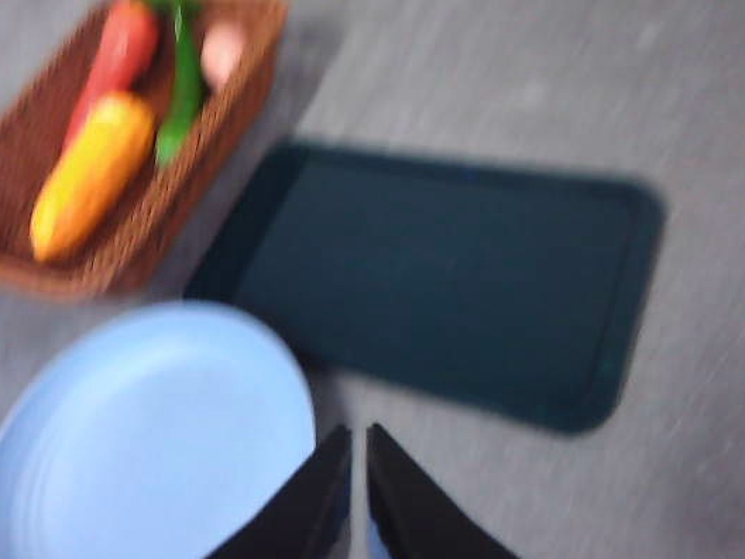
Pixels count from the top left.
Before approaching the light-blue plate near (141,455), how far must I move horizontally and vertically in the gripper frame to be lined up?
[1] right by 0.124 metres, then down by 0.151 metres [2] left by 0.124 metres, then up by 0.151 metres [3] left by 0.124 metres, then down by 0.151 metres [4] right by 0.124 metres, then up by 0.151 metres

3

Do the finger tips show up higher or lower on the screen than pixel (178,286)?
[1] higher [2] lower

2

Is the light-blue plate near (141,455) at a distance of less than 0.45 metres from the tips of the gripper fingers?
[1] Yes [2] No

1

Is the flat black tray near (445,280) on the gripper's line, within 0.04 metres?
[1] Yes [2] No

2

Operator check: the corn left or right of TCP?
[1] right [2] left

2

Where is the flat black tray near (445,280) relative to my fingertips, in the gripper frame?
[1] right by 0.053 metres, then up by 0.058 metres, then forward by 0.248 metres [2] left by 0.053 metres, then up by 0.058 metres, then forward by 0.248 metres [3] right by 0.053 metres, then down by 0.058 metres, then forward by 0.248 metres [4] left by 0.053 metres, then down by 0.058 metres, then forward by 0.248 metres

3

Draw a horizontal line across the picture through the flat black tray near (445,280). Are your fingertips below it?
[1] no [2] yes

2

